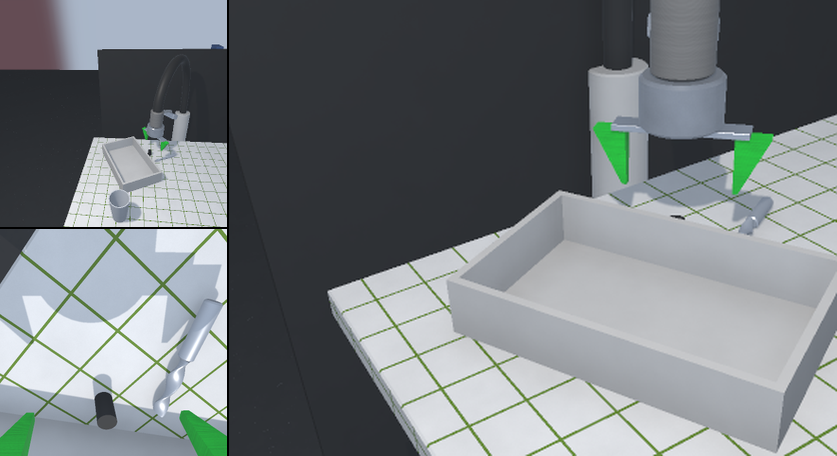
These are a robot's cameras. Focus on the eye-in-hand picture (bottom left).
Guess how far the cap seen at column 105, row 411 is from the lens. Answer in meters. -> 0.173 meters
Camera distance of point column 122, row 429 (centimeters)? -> 22.0 centimeters
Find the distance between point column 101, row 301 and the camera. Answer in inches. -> 6.1 inches
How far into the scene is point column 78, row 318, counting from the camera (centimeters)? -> 15.9 centimeters
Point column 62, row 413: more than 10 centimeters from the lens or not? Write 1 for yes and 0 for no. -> 1
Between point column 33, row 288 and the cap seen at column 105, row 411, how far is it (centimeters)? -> 11.0 centimeters
